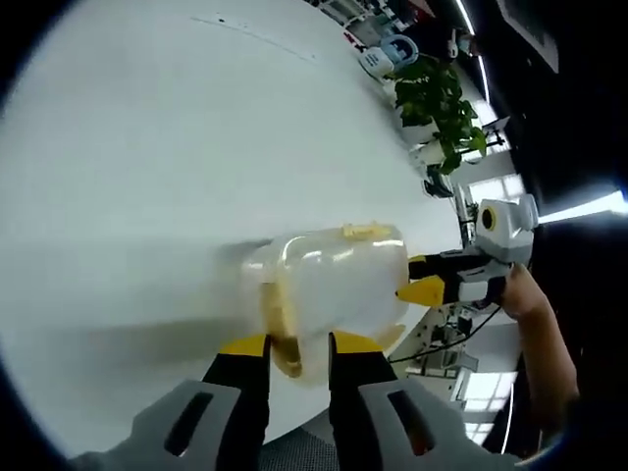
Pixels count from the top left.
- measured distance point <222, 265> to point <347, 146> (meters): 0.27
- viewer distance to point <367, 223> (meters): 0.31
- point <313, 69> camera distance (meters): 0.30
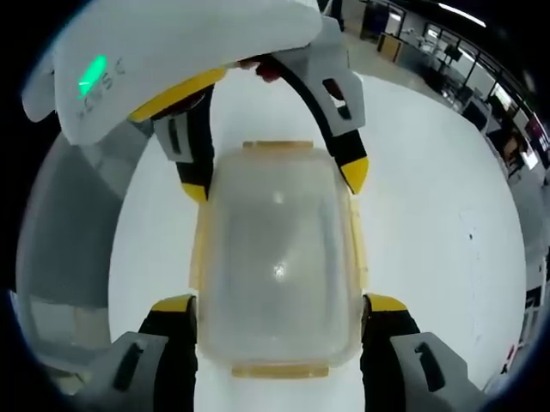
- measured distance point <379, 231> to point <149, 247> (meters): 0.28
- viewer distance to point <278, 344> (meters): 0.11
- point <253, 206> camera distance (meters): 0.15
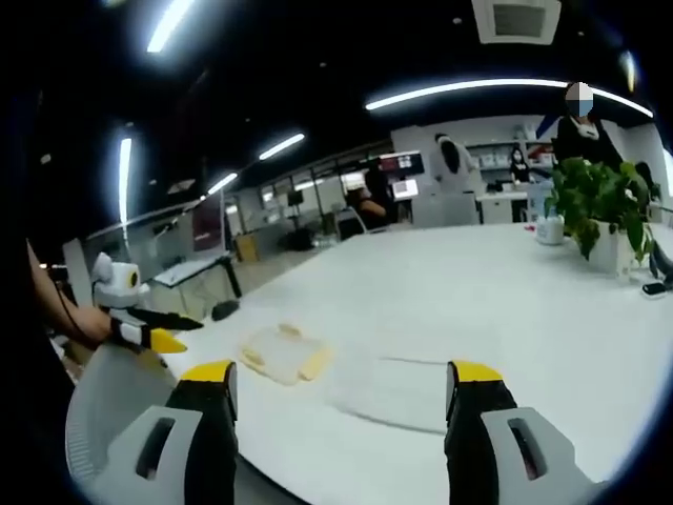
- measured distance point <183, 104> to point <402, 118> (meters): 4.70
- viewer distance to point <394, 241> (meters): 1.01
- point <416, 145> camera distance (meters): 4.62
